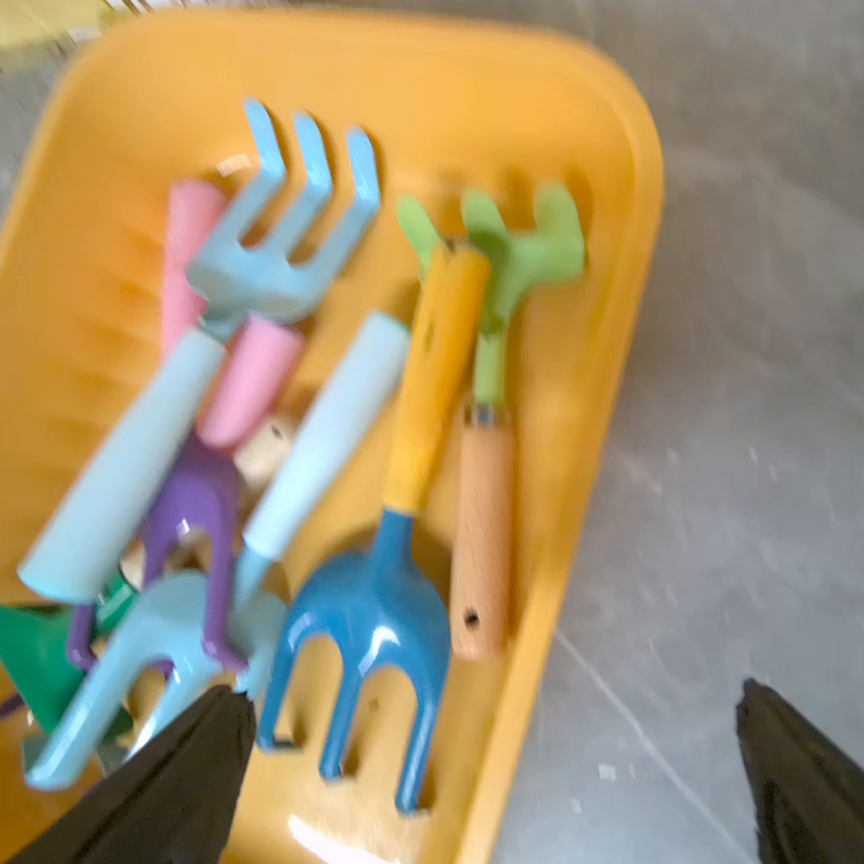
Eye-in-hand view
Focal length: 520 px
Seen from the hand camera, aiming at the pink handle at pixel (266, 348) calls for a shift up.
Taken left-right from the claw, the pink handle at pixel (266, 348) is located 4 inches left.
In this image, the smooth cylindrical handle at pixel (67, 567) sits on the gripper's left.
